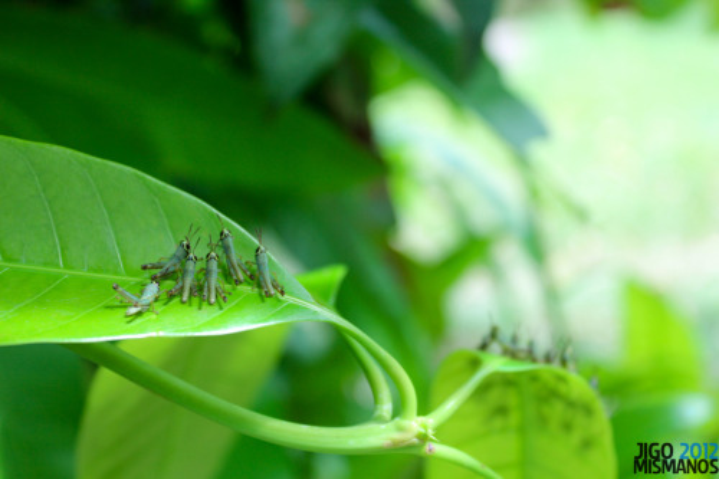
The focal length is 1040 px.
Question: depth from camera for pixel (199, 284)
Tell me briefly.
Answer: Looks like 19.9 centimetres.

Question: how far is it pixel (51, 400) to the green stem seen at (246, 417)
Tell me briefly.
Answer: 7.7 centimetres or so.

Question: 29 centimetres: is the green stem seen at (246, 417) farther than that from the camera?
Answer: no

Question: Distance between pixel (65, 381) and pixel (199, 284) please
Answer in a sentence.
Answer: It's about 7.1 centimetres.

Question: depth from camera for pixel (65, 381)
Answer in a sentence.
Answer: The depth is 25.1 centimetres.

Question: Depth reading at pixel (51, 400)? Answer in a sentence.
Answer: It's roughly 24.6 centimetres from the lens.

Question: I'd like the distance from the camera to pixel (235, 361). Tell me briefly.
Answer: Roughly 26.1 centimetres from the viewpoint.

